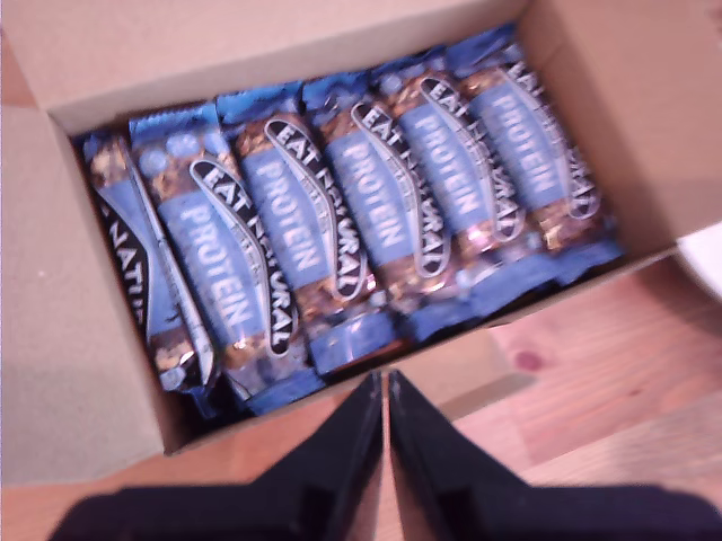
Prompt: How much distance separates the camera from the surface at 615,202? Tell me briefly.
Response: The range from the camera to the surface at 615,202 is 25.6 cm.

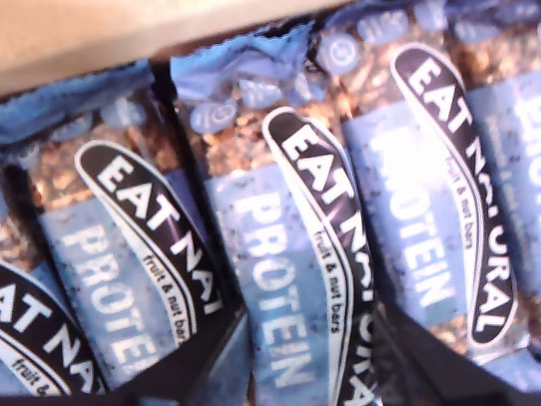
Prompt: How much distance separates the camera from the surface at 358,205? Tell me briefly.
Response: The range from the camera to the surface at 358,205 is 12.5 cm.

